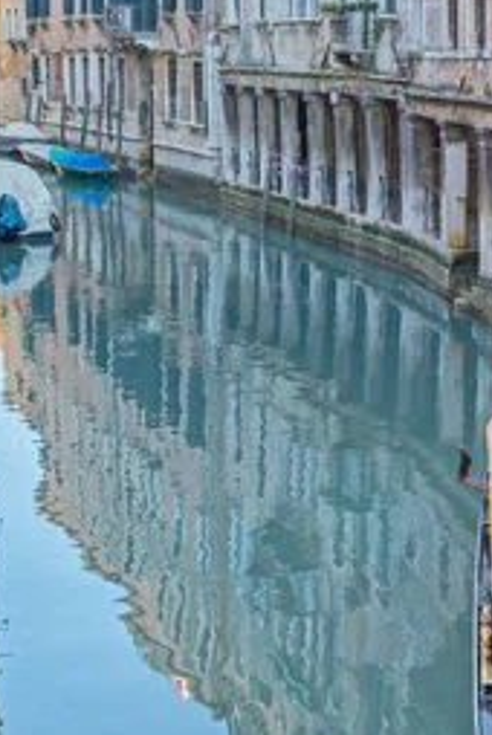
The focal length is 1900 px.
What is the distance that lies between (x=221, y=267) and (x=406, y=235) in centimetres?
365

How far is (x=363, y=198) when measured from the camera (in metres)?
33.0

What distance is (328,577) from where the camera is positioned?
1321cm

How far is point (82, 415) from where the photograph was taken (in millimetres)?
19432

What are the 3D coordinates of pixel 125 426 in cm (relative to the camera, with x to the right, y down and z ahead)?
(-118, 59, 1874)

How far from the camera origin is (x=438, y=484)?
15879mm

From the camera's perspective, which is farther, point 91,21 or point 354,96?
point 91,21

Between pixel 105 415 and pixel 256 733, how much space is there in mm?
9348

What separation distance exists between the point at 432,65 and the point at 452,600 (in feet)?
50.6

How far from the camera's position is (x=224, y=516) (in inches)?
592

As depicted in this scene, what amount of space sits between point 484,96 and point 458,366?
13.4ft

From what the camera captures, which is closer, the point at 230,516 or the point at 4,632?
the point at 4,632

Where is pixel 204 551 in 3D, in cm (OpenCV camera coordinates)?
(-31, 136, 1398)

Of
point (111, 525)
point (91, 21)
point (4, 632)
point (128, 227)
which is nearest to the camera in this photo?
point (4, 632)

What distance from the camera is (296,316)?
84.3 feet

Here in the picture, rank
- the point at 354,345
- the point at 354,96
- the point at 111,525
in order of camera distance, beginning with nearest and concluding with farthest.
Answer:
the point at 111,525, the point at 354,345, the point at 354,96

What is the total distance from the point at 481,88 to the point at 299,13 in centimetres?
1268

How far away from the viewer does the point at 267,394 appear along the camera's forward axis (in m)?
20.3

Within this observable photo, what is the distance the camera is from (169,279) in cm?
3031

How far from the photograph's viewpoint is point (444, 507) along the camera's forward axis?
1504 cm

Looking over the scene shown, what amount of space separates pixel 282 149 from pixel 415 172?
364 inches

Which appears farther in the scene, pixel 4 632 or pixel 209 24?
pixel 209 24

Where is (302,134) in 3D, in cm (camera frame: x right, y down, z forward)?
(114, -465, 3826)
